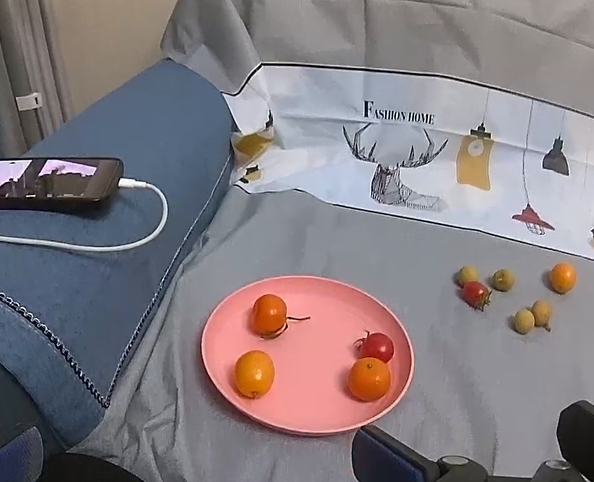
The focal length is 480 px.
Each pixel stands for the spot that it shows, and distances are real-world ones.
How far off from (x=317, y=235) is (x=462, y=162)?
0.337 metres

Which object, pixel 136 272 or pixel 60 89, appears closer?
pixel 136 272

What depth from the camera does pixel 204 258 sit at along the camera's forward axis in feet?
1.771

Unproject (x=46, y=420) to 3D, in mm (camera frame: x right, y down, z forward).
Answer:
(-168, 120, 274)

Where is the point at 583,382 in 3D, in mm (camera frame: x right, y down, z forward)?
(325, 137, 442)

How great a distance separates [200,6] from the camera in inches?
28.53

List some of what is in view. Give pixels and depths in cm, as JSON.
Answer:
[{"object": "backrest", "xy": [437, 155], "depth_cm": 78.1}, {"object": "pink plate", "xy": [316, 409], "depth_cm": 39.1}, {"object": "blue armrest", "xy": [60, 271], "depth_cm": 31.1}, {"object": "red tomato", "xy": [476, 294], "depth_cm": 53.4}, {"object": "phone", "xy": [34, 185], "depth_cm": 35.5}, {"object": "cherry tomato", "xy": [377, 345], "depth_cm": 43.6}]

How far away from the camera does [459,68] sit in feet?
2.368

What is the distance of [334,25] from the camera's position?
73.3 cm

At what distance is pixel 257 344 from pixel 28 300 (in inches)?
8.92

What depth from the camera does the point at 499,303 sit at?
0.542 meters

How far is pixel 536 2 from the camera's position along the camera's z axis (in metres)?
0.674

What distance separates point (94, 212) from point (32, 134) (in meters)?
0.604

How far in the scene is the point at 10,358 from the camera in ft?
0.815

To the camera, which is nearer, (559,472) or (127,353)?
(559,472)

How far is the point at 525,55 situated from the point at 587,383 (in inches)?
21.06

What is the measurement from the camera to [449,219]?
2.262 ft

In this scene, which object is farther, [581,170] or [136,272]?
[581,170]
